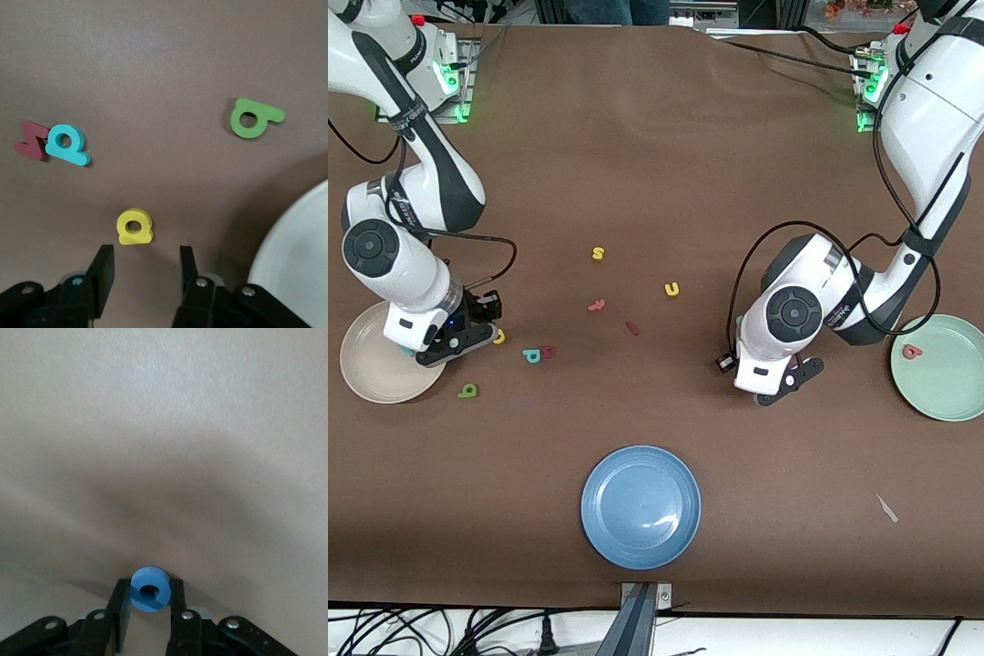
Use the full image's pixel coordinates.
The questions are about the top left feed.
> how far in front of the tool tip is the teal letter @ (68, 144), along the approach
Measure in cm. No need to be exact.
4
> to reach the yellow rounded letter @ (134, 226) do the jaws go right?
no
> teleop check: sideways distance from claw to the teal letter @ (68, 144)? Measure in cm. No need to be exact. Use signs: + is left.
+6
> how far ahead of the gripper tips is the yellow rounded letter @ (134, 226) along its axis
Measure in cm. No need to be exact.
3
